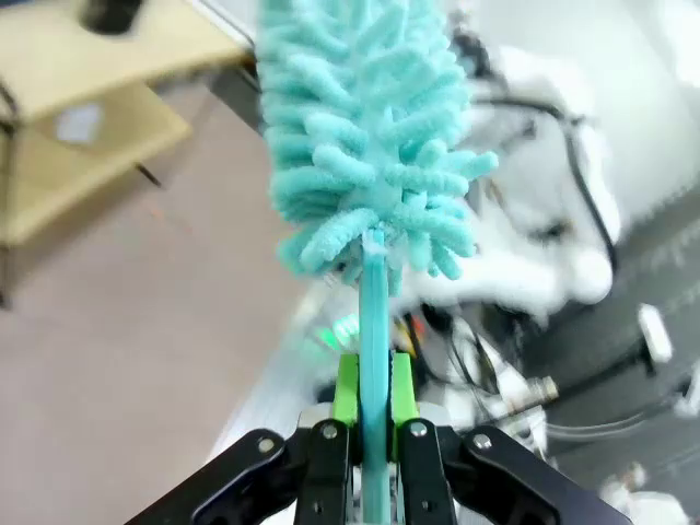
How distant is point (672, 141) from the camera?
2.606m

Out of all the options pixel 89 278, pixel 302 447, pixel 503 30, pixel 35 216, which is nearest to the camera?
pixel 302 447

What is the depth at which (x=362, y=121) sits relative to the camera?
0.124 m

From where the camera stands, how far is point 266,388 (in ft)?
2.687

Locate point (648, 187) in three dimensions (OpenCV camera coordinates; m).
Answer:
(2.823, -0.768, 2.967)

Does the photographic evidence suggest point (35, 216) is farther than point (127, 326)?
No

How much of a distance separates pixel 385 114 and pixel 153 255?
0.629m

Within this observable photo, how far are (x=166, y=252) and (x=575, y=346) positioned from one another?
3197 millimetres

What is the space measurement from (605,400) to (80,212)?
2.803 metres

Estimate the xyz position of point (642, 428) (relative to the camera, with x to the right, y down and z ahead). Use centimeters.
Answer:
(177.3, 97.0, 180.4)

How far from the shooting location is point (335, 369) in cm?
97.6

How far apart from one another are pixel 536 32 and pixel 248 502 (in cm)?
345.3

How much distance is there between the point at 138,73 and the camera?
35.0cm

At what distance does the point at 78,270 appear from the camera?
526 mm

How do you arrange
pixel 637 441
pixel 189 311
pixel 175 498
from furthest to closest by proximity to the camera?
pixel 637 441 → pixel 189 311 → pixel 175 498

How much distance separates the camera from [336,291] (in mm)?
1092

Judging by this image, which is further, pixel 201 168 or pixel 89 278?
pixel 201 168

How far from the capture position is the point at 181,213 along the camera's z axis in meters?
0.728

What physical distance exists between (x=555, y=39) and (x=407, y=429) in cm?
344.5

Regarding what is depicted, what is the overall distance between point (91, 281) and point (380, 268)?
58.4 centimetres

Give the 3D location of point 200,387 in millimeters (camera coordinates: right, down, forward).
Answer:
(-237, 188, 578)

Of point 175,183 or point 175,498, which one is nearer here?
point 175,498

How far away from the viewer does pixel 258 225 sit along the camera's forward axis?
85.7 cm
